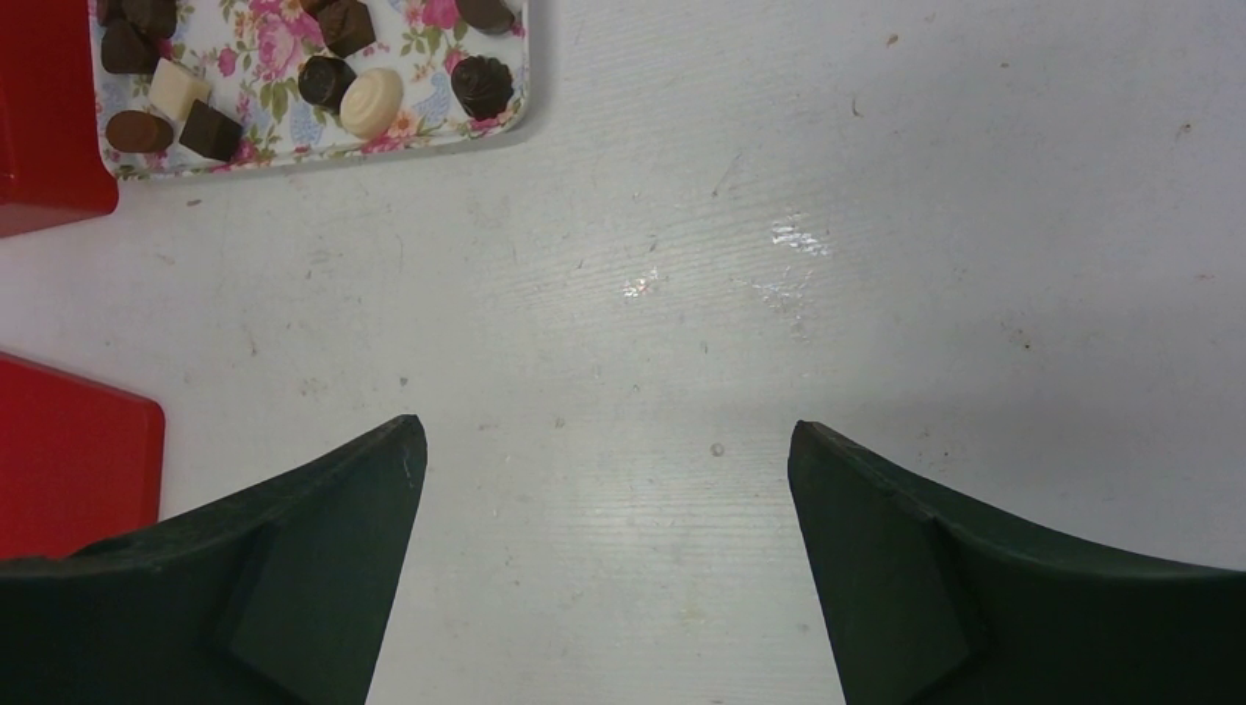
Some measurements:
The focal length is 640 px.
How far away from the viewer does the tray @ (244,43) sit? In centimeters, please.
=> 35.9
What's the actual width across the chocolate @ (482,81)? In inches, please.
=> 1.1
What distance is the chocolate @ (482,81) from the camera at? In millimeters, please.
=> 298
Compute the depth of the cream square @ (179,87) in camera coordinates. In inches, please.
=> 14.1
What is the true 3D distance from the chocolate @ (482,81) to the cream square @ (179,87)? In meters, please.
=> 0.196
